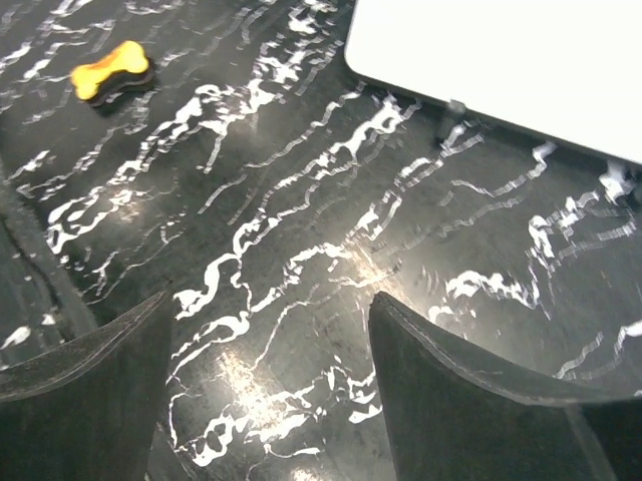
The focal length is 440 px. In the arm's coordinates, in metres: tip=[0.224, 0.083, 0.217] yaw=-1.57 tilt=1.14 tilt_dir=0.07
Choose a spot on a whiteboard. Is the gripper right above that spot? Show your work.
Whiteboard: pixel (578, 69)
Where the gripper would land: (304, 333)
Offset right in the image ≈ 0.218 m
Offset up in the image ≈ 0.190 m
Image right, in the arm's axes = (cos(yaw), sin(yaw)) = (cos(-1.57), sin(-1.57)) = (0.001, -1.000)
Image up, in the arm's axes = (-sin(yaw), cos(yaw)) = (1.000, 0.001)
Move = offset right × image right + offset up × image up = 0.218 × (0.001, -1.000) + 0.190 × (1.000, 0.001) = (0.190, -0.218) m
Goal = tip + move = (0.224, 0.083) + (0.190, -0.218) = (0.414, -0.135) m
Distance to move = √(0.190² + (-0.218)²) = 0.289 m
Lined up (within 0.02 m)? 0.289 ≥ 0.02, so no
